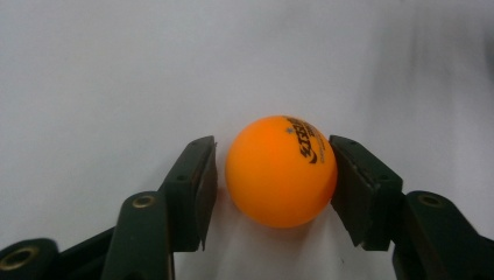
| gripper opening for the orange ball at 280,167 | 1.3 in |
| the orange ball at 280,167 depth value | 2.6 in |
